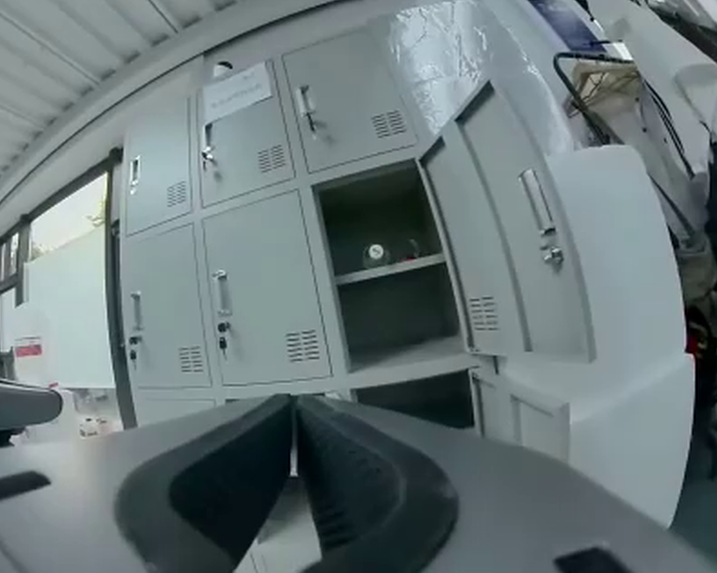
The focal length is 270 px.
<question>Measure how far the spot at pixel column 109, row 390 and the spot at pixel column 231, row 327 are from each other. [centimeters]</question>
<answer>Roughly 166.2 centimeters.</answer>
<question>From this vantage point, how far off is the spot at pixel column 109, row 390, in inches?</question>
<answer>Roughly 52.1 inches.</answer>
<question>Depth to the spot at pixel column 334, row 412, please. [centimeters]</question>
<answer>Roughly 9.9 centimeters.</answer>
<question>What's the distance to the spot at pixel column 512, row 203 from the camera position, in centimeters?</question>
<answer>Roughly 39.7 centimeters.</answer>
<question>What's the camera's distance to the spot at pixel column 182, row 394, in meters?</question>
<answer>Roughly 0.578 meters.</answer>
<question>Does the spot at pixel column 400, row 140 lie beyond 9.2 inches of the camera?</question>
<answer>Yes.</answer>
